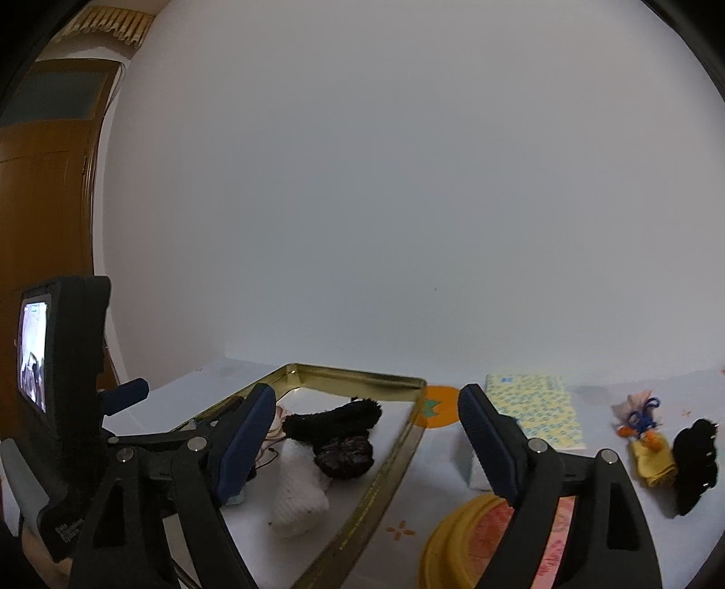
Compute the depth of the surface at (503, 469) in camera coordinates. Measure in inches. 2.6 in
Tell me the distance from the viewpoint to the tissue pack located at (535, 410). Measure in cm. 19.4 cm
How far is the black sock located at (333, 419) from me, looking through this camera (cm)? 21.8 cm
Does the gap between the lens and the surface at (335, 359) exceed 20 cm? yep
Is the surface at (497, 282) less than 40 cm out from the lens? yep
